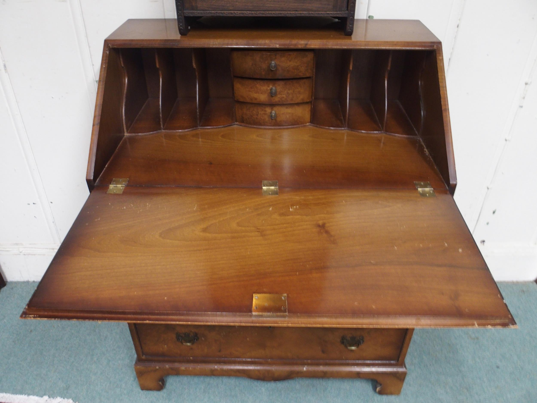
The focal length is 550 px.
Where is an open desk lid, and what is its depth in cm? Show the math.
Position in the image: (270, 256)
Edges: (56, 256), (484, 264)
Apparent size = sqrt((484 - 56)^2 + (264 - 256)^2) = 428 px
Actual size: about 83.6 cm
Depth = focal length * actual size / apparent size = 550 * 83.6 / 428 = 107.4 cm
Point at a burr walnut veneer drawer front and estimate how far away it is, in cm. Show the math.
Position in the image: (270, 343)
Edges: (139, 340), (401, 345)
Apparent size = sqrt((401 - 139)^2 + (345 - 340)^2) = 262 px
Actual size: about 63.6 cm
Depth = focal length * actual size / apparent size = 550 * 63.6 / 262 = 133.5 cm
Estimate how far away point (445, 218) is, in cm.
116.1
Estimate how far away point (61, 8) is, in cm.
142.5
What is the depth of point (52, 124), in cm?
159.7
